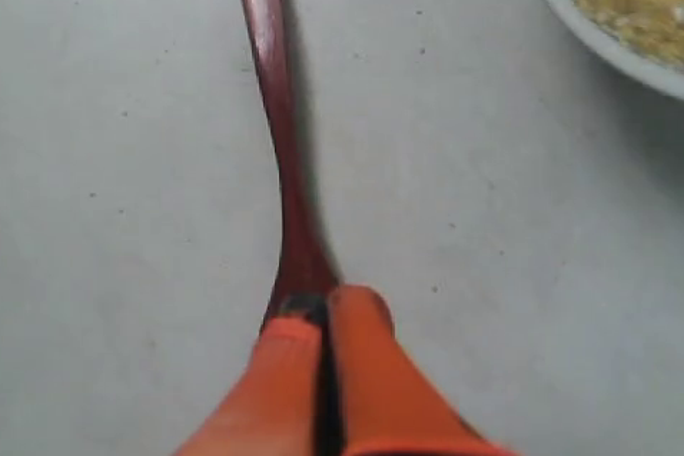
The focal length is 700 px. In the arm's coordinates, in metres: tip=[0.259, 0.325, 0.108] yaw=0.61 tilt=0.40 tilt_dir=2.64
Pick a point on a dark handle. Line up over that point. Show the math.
Dark handle: pixel (304, 269)
Spot straight below the gripper: (383, 259)
Gap right in the image ≈ -0.027 m
Gap up in the image ≈ -0.003 m
Image right, in the arm's axes = (cos(yaw), sin(yaw)) = (cos(0.61), sin(0.61)) = (0.820, 0.573)
Image up, in the arm's axes = (-sin(yaw), cos(yaw)) = (-0.573, 0.820)
Move = gap right × image right + gap up × image up = -0.027 × (0.820, 0.573) + (-0.003) × (-0.573, 0.820) = (-0.020, -0.018) m
Target = tip + move = (0.259, 0.325) + (-0.020, -0.018) = (0.239, 0.307) m
Length of the move = √((-0.020)² + (-0.018)²) = 0.027 m
Already lined up (within 0.02 m)? 0.027 ≥ 0.02, so no
